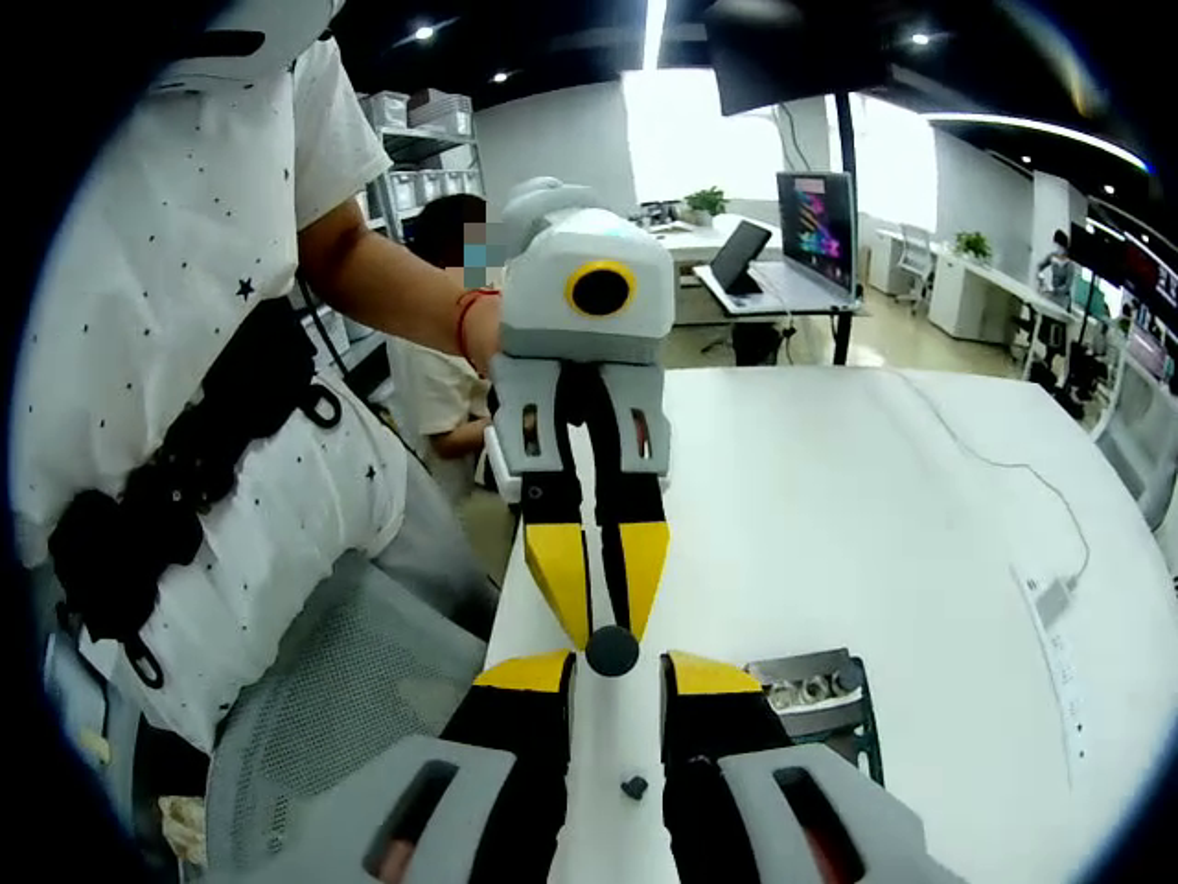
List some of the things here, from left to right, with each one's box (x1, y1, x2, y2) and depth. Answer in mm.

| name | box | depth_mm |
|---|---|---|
| gray storage bin | [390, 171, 420, 212] | 1460 |
| gray storage bin | [416, 171, 445, 206] | 1726 |
| small black part | [585, 624, 639, 678] | 122 |
| green potted plant | [685, 186, 727, 227] | 2354 |
| black monitor | [710, 221, 771, 293] | 685 |
| open laptop | [749, 173, 856, 309] | 655 |
| black monitor | [777, 173, 856, 291] | 568 |

